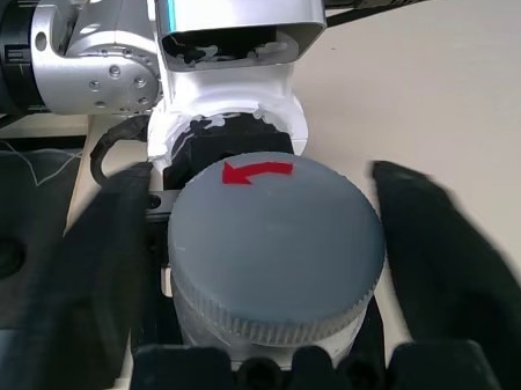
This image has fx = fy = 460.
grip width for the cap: 5.1 centimeters
